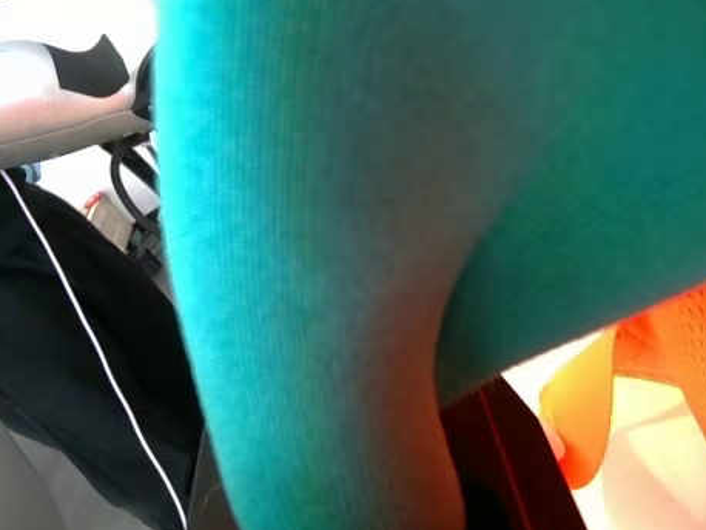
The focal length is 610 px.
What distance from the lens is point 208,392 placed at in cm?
5.5

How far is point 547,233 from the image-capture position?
2.35 inches

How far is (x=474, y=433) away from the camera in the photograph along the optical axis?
2.63 inches

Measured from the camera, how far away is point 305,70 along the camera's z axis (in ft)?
0.150

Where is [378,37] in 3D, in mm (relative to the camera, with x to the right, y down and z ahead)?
(2, -18, 47)

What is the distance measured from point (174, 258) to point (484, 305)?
0.030m

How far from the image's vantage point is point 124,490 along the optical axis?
802 millimetres

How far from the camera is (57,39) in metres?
0.311

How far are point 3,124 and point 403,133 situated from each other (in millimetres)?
311

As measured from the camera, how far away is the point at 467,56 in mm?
51

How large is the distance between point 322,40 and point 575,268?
0.033m

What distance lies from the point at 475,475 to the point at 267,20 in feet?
0.158

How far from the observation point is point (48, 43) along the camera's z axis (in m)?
0.309

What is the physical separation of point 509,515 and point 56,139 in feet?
1.057

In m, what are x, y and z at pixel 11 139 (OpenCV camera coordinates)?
(-0.178, -0.065, 0.299)

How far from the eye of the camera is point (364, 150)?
1.91 inches

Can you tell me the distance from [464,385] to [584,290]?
1.5 centimetres

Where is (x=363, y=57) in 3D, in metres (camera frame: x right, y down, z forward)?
(0.001, -0.016, 0.047)
